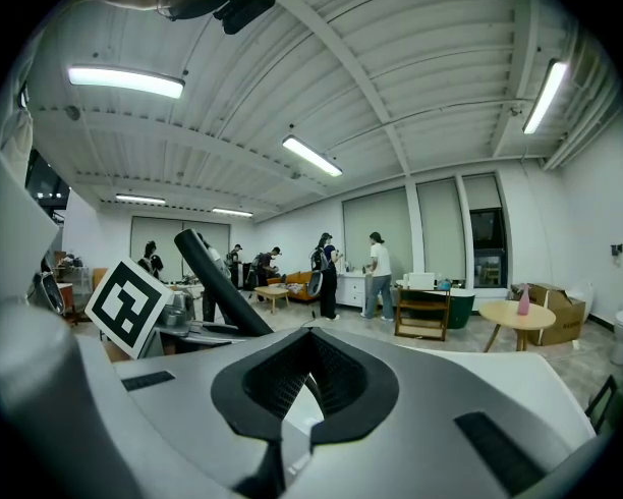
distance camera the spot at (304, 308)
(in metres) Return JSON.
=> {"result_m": 3.16}
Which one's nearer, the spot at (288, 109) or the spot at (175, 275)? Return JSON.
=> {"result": "spot at (288, 109)"}
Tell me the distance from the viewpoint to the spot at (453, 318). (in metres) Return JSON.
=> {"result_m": 1.59}
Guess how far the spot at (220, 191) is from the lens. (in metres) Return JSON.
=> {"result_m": 3.37}
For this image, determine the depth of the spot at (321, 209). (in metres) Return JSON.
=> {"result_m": 3.98}
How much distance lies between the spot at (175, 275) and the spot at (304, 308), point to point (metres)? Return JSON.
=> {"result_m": 4.14}
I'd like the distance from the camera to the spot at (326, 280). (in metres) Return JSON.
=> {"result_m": 2.61}
